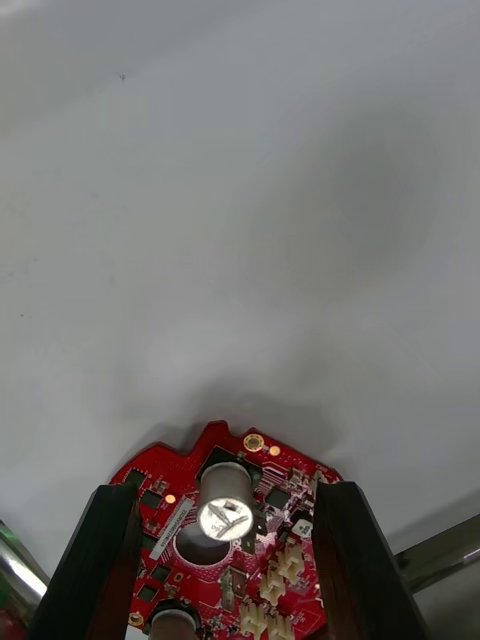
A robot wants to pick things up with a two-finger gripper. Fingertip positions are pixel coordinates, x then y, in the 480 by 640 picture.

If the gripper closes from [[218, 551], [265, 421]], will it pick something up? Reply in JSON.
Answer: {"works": true}

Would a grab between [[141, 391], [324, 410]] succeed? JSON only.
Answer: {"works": false, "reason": "misses"}

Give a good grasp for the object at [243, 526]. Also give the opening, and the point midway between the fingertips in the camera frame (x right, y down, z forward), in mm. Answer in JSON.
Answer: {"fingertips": [[165, 482], [291, 490]], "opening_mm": 38, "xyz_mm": [-1, 53, 118]}

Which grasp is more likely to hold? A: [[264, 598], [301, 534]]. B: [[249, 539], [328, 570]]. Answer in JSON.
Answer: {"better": "B", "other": "slips"}

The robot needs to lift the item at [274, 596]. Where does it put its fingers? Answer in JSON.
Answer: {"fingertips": [[242, 549], [320, 584]]}

